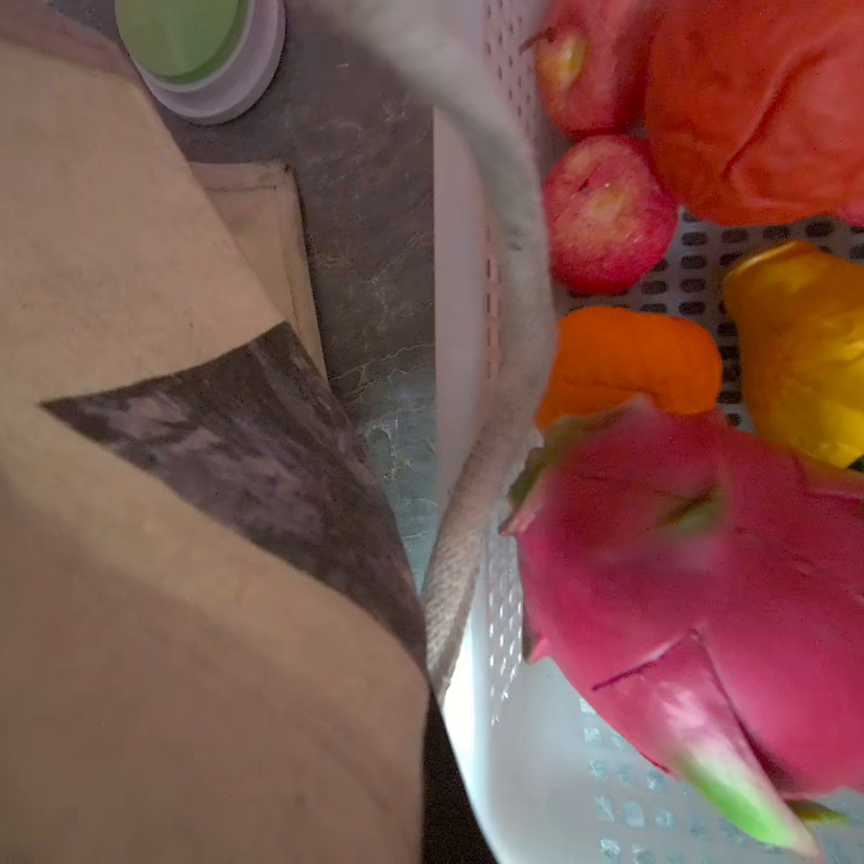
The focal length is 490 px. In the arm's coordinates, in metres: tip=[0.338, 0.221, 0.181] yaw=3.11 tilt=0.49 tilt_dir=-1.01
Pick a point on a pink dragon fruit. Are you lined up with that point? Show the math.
Pink dragon fruit: pixel (741, 598)
Spot straight below the gripper: (425, 612)
Gap right in the image ≈ 0.071 m
Gap up in the image ≈ 0.014 m
Image right, in the arm's axes = (cos(yaw), sin(yaw)) = (cos(3.11), sin(3.11)) = (-1.000, 0.032)
Image up, in the arm's axes = (-sin(yaw), cos(yaw)) = (-0.032, -1.000)
Move = gap right × image right + gap up × image up = 0.071 × (-1.000, 0.032) + 0.014 × (-0.032, -1.000) = (-0.071, -0.012) m
Goal = tip + move = (0.338, 0.221) + (-0.071, -0.012) = (0.267, 0.209) m
Length of the move = √((-0.071)² + (-0.012)²) = 0.072 m
Lined up (within 0.02 m)? 0.072 ≥ 0.02, so no
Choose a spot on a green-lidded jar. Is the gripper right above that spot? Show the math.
Green-lidded jar: pixel (189, 52)
Spot straight below the gripper: (425, 612)
Gap right in the image ≈ -0.139 m
Gap up in the image ≈ 0.209 m
Image right, in the arm's axes = (cos(yaw), sin(yaw)) = (cos(3.11), sin(3.11)) = (-1.000, 0.032)
Image up, in the arm's axes = (-sin(yaw), cos(yaw)) = (-0.032, -1.000)
Move = gap right × image right + gap up × image up = -0.139 × (-1.000, 0.032) + 0.209 × (-0.032, -1.000) = (0.132, -0.213) m
Goal = tip + move = (0.338, 0.221) + (0.132, -0.213) = (0.470, 0.008) m
Length of the move = √(0.132² + (-0.213)²) = 0.251 m
Lined up (within 0.02 m)? 0.251 ≥ 0.02, so no
